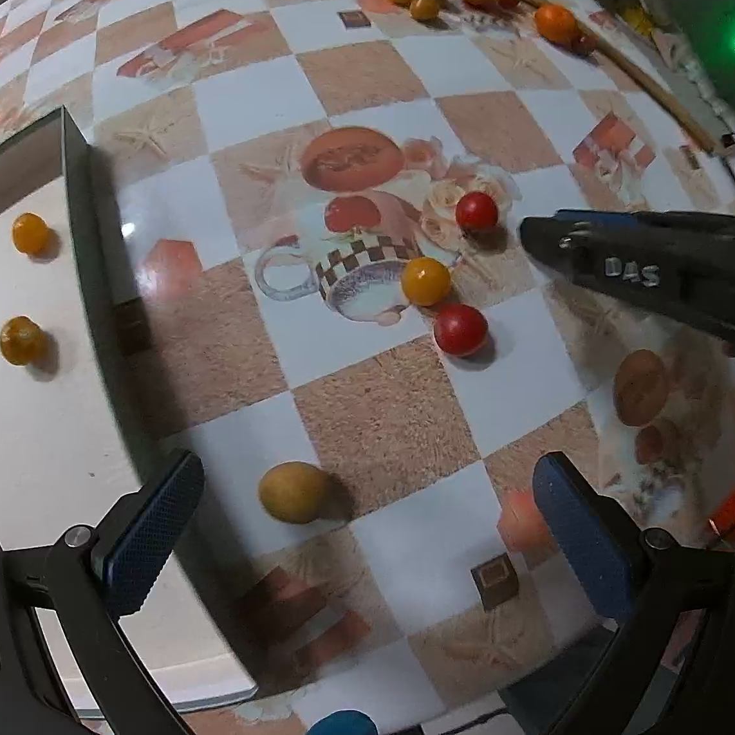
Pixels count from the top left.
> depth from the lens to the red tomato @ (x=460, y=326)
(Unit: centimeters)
16.0 cm
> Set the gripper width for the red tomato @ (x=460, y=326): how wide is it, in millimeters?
23 mm
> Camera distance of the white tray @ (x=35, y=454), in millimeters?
134 mm
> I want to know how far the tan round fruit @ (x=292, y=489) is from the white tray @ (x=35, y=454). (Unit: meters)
0.131 m
